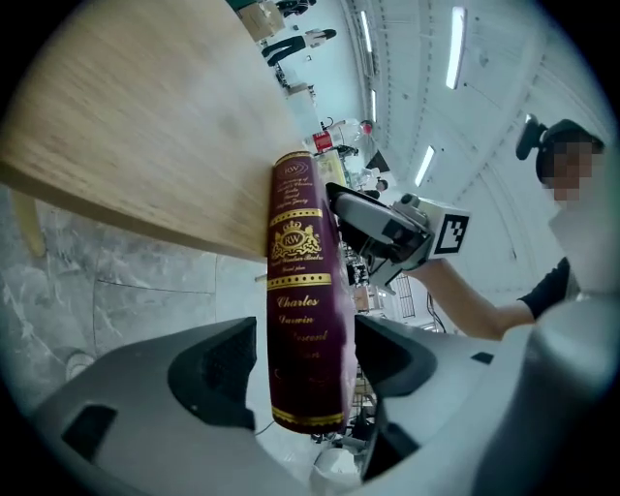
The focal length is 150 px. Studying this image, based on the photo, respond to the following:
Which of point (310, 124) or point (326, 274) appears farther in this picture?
point (310, 124)

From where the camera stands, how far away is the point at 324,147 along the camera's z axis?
41.4cm

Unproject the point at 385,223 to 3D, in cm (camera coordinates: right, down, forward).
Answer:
(7.9, -2.4, 13.8)

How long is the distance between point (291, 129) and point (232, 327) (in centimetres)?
38.5

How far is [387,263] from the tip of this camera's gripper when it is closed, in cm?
13.3

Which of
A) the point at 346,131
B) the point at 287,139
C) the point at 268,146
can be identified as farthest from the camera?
the point at 346,131

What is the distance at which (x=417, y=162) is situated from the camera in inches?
120.66

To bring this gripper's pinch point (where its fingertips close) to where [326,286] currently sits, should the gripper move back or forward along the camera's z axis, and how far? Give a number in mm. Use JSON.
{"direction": "back", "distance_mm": 27}

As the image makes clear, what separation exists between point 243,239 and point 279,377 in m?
0.081

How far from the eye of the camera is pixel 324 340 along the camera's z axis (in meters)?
0.071

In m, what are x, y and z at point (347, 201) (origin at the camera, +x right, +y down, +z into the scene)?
(0.039, -0.044, 0.136)

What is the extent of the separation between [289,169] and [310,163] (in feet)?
0.069

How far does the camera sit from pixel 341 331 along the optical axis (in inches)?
3.22

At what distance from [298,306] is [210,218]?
65mm

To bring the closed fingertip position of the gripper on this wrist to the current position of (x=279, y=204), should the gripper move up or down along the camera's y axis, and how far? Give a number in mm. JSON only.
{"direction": "up", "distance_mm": 86}

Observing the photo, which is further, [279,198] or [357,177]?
[357,177]

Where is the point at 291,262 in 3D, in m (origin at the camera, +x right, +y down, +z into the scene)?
(-0.010, 0.009, 0.088)

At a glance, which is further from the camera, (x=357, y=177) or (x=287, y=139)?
(x=357, y=177)

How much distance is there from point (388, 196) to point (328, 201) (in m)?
5.554

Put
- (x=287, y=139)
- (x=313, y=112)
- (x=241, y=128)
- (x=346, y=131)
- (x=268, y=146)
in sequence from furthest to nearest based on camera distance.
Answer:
1. (x=313, y=112)
2. (x=346, y=131)
3. (x=287, y=139)
4. (x=268, y=146)
5. (x=241, y=128)

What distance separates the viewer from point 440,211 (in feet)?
0.418

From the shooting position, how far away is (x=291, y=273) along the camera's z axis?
3.37 inches

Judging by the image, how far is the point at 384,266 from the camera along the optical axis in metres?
0.190

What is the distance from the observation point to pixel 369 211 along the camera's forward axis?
136mm

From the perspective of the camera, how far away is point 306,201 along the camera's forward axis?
0.346 ft

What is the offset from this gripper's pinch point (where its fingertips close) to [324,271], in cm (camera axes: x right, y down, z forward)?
(0.2, -3.9, -2.4)

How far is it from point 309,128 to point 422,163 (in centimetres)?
251.7
